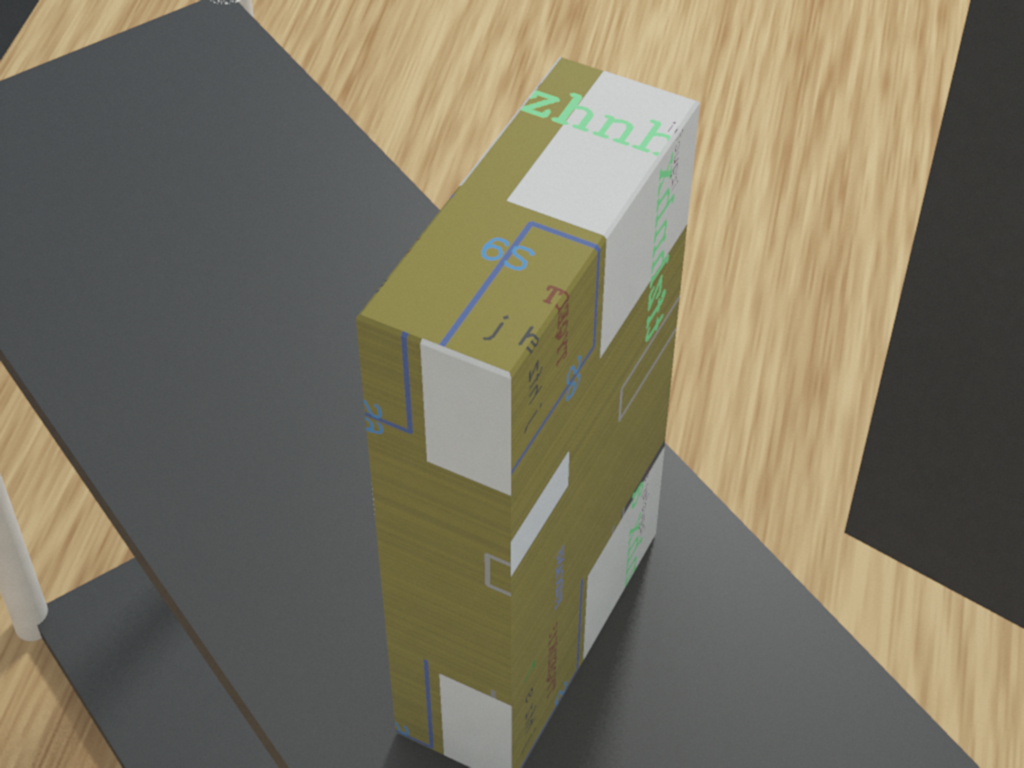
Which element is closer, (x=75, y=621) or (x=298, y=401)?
(x=298, y=401)

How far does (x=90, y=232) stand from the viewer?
620 millimetres

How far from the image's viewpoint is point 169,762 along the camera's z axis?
832 mm

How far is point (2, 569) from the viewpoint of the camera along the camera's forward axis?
84.3 cm

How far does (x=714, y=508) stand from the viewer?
1.781 feet

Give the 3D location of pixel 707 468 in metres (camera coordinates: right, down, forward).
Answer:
(0.104, 0.045, 0.960)

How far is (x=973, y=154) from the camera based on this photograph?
62.4 cm

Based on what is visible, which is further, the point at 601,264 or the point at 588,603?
the point at 588,603

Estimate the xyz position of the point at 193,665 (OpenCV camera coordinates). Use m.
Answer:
(-0.154, 0.136, 0.866)

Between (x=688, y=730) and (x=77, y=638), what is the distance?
0.46 metres

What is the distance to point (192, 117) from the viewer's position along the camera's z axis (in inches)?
25.97

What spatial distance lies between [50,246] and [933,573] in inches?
15.91

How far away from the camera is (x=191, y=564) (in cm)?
53.0

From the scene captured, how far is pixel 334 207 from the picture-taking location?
0.63m

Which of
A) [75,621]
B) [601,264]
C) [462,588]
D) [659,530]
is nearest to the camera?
[601,264]

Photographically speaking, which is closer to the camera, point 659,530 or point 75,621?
point 659,530

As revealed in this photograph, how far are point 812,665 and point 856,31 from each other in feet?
2.55

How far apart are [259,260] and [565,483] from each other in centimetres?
22.4

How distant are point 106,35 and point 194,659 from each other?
506 mm

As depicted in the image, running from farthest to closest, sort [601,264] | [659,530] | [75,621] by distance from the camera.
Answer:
[75,621] > [659,530] > [601,264]

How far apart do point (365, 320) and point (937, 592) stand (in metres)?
0.61

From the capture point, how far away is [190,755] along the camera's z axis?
835 millimetres

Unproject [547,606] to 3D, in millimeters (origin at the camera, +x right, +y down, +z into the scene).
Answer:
(9, 55, 447)
